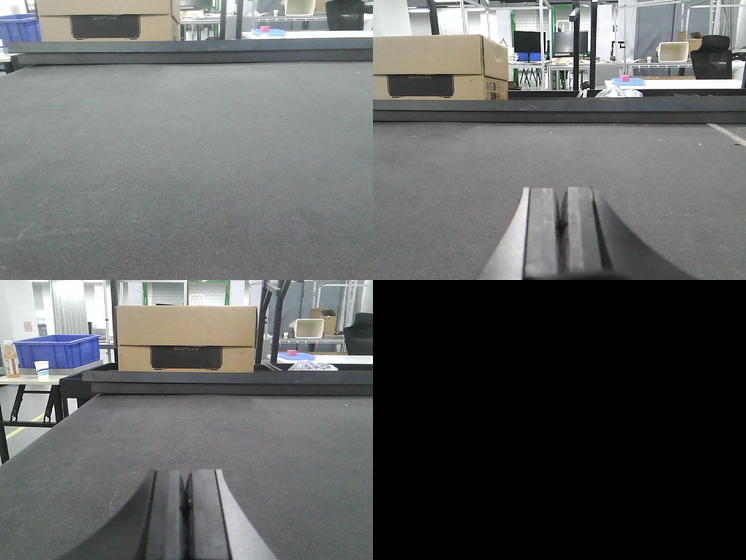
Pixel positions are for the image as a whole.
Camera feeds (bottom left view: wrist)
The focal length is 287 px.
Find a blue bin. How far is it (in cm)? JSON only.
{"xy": [57, 350], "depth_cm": 146.0}
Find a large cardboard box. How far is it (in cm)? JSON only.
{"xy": [186, 338], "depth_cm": 92.7}
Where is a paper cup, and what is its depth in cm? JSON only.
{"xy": [41, 367], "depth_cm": 140.2}
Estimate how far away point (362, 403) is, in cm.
84.8
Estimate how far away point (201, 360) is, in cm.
94.3
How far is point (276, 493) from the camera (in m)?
0.411
